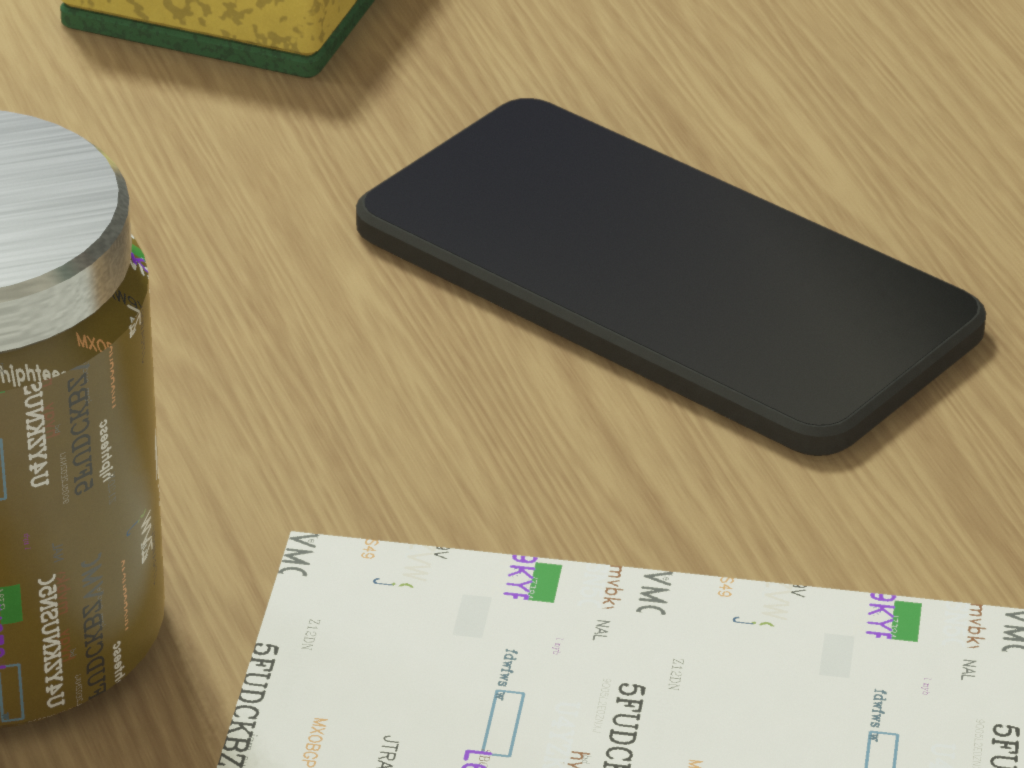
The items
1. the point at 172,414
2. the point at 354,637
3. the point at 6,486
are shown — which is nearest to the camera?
the point at 6,486

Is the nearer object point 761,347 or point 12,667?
point 12,667

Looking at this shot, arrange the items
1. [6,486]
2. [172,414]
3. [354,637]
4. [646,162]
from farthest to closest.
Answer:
[646,162], [172,414], [354,637], [6,486]

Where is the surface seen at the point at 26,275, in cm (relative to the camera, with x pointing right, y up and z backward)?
(-9.0, 2.0, -74.4)

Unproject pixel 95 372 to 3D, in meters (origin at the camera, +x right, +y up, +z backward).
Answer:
(-0.079, 0.002, -0.760)

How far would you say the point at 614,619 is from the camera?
83.4 cm

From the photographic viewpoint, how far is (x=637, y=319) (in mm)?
907

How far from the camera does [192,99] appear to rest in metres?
0.993

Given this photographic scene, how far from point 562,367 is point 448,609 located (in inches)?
3.51

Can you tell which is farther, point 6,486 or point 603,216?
point 603,216

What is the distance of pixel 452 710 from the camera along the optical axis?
0.811 metres

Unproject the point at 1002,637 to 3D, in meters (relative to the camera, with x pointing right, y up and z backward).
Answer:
(0.102, -0.053, -0.831)

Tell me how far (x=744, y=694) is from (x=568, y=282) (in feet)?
0.453

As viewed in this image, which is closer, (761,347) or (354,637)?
(354,637)

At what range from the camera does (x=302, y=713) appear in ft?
2.656

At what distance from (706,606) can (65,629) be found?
0.138m

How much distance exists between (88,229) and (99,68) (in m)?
0.253

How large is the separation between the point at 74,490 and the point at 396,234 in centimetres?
18.2

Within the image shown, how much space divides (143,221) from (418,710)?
0.614ft

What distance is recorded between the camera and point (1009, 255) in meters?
0.943

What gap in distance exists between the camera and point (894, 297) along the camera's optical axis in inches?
36.01

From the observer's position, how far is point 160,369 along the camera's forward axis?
90.3 cm

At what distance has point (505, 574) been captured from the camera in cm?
84.6
